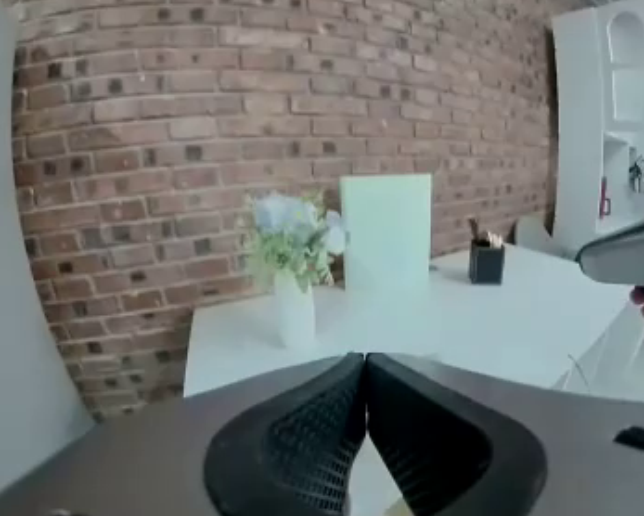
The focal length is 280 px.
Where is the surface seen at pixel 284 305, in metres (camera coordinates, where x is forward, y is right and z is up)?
(0.519, -0.069, -0.087)

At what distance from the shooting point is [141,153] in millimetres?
584

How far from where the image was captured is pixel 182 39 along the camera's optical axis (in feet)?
1.725

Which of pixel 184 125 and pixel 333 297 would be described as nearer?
pixel 184 125

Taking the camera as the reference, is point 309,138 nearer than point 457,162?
Yes

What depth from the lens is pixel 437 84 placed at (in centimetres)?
80.9

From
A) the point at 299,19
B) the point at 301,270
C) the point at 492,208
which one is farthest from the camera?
the point at 492,208

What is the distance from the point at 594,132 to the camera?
0.899 meters

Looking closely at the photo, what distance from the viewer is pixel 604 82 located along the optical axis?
77.1cm

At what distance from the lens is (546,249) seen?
3.946ft

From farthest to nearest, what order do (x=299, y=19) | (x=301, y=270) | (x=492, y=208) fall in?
(x=492, y=208), (x=299, y=19), (x=301, y=270)

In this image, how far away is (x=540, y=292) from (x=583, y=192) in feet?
3.026

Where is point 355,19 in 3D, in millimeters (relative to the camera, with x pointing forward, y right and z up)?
(644, 80, 699)

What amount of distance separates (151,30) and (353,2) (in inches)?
22.30

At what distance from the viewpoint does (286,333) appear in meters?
0.545

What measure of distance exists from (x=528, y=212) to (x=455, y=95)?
800 millimetres

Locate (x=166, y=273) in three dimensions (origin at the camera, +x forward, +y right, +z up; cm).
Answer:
(68.6, -39.8, -4.7)

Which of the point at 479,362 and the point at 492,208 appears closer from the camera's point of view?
the point at 479,362

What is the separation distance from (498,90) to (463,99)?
259mm

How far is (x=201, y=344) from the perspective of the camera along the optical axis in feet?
1.927

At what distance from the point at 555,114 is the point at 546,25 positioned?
21.27 inches

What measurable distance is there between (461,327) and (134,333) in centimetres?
81.7

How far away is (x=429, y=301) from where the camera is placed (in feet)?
2.307
